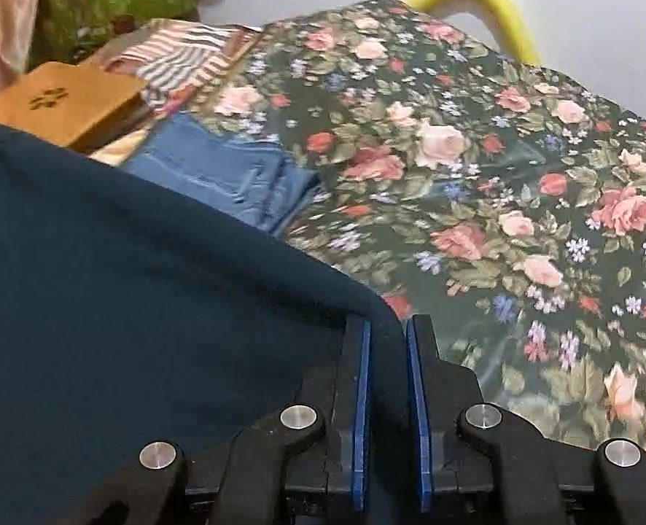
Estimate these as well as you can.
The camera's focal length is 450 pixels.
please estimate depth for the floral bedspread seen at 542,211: About 38.3 cm.
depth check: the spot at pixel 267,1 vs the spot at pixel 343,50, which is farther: The spot at pixel 267,1.
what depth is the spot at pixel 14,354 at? About 12.3 cm.
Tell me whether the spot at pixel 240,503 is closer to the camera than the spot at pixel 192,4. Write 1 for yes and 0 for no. 1
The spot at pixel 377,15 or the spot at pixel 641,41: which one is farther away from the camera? The spot at pixel 641,41.
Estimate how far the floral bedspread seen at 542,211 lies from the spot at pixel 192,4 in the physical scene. About 154.1 cm.
